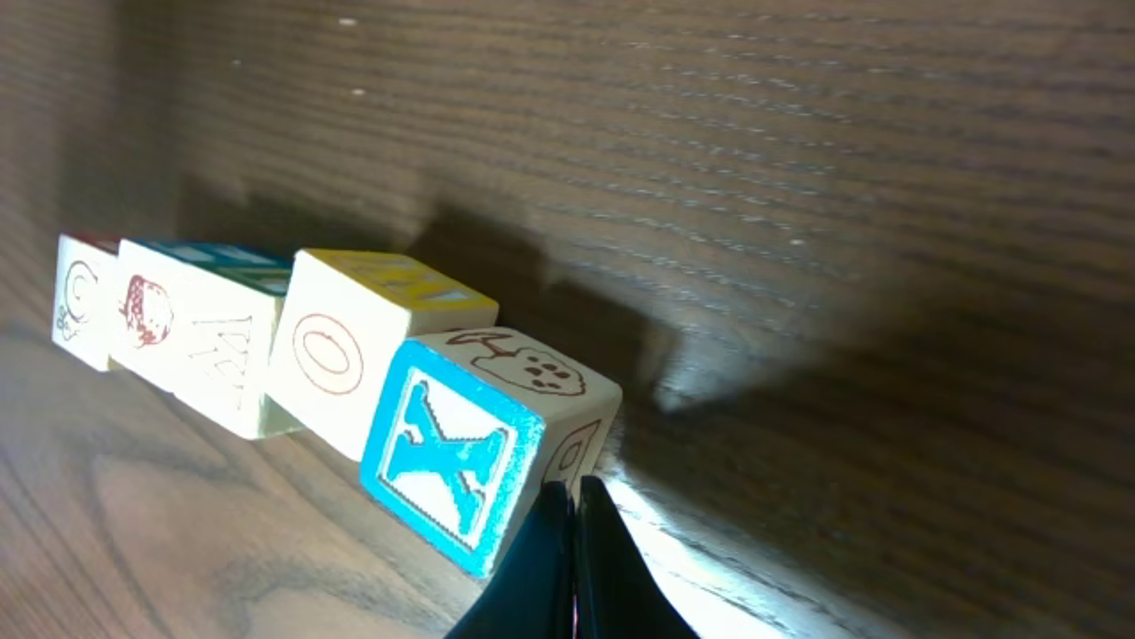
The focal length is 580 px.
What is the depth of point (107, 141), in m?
0.193
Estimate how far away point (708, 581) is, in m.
0.102
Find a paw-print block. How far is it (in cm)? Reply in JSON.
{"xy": [89, 256], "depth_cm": 14.7}
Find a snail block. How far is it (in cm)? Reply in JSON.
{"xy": [367, 299], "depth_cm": 10.4}
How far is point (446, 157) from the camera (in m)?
0.126
